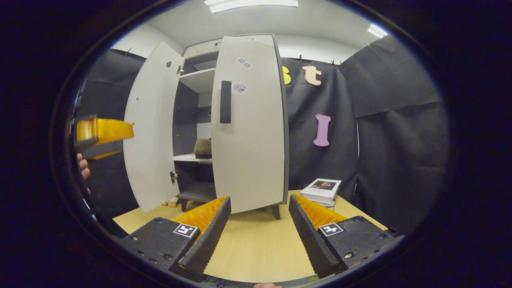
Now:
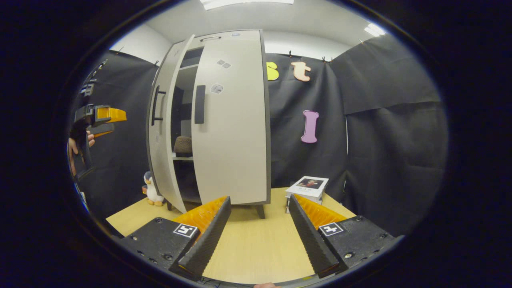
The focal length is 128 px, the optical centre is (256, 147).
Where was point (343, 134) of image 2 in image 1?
[354, 137]
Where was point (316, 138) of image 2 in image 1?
[328, 141]
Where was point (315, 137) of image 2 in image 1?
[327, 140]
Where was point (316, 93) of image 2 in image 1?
[327, 97]
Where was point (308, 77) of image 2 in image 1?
[319, 81]
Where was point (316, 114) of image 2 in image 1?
[328, 118]
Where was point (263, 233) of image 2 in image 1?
[279, 232]
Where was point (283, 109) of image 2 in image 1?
[296, 113]
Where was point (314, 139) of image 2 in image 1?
[326, 142]
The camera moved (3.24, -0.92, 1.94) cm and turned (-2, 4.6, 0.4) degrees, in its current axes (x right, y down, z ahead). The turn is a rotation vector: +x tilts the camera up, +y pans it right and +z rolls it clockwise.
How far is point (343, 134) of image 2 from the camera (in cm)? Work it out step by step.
Match in image 1: (354, 137)
Lens distortion: too large to triangulate
Estimated depth ≈ 91.3 cm
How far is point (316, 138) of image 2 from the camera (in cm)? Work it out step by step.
Match in image 1: (328, 141)
Lens distortion: too large to triangulate
Estimated depth ≈ 95.7 cm
